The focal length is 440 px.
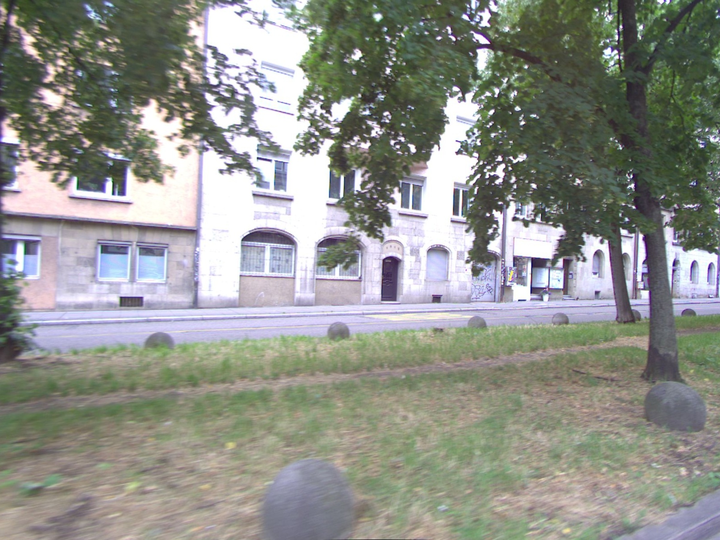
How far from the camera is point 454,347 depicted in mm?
7681

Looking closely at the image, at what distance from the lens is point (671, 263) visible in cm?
3431

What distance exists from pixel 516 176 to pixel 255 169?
3577 mm

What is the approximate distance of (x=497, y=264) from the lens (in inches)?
969

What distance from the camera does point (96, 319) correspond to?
13359 mm

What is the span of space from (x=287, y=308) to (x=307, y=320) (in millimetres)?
3139

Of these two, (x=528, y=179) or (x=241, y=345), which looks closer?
(x=528, y=179)

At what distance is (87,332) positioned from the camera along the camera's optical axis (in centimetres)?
1056

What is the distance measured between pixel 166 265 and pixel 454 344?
12433 mm

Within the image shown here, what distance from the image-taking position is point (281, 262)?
62.5 ft

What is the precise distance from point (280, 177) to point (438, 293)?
31.4ft

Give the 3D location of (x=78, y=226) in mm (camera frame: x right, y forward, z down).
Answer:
(-9405, 15351, -1407)

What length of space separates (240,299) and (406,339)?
1102 centimetres

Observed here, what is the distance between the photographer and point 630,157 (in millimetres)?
5807

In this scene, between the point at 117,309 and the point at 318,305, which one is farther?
the point at 318,305

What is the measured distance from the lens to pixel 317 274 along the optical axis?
774 inches

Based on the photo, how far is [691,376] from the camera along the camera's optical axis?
5.70 meters

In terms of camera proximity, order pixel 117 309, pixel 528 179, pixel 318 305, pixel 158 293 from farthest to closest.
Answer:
pixel 318 305
pixel 158 293
pixel 117 309
pixel 528 179

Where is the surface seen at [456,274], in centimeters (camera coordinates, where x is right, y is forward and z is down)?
(509, 2308, 22)

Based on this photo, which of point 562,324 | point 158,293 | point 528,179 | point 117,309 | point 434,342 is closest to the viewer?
point 528,179

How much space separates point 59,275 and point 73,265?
0.48 m

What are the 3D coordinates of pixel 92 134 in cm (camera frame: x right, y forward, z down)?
(-367, 630, -179)

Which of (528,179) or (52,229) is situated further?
(52,229)
